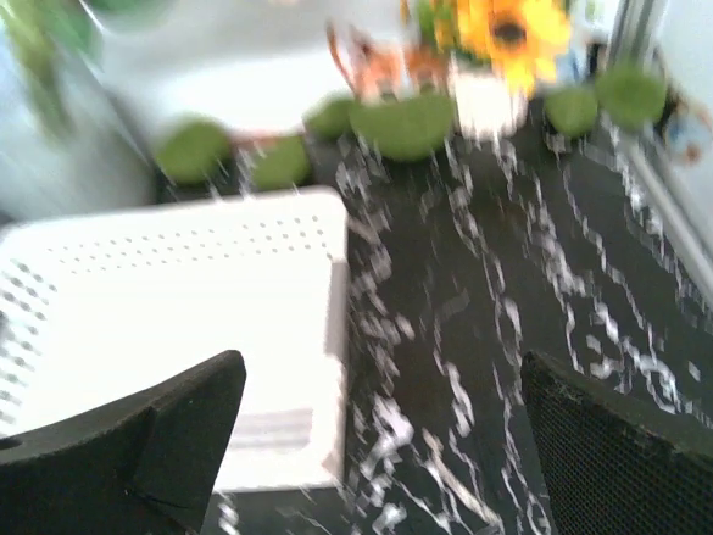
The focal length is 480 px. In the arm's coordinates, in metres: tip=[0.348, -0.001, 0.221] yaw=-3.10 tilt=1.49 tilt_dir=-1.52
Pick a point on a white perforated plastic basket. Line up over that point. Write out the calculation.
White perforated plastic basket: pixel (117, 301)
Going straight down, the gripper lands at: (433, 507)
Error right in the picture: about -0.286 m
Error up in the picture: about 0.186 m
Picture right, in the arm's axes = (cos(yaw), sin(yaw)) = (cos(-3.10), sin(-3.10)) = (-0.999, -0.042)
Picture up, in the arm's axes = (-sin(yaw), cos(yaw)) = (0.042, -0.999)
Move = error right * picture right + error up * picture up = -0.286 * (-0.999, -0.042) + 0.186 * (0.042, -0.999) = (0.294, -0.174) m
Goal = tip + move = (0.348, -0.001) + (0.294, -0.174) = (0.642, -0.175) m
Distance to move = sqrt(0.294^2 + (-0.174)^2) = 0.342 m
Already lined up (within 0.02 m)? 0.342 >= 0.02, so no
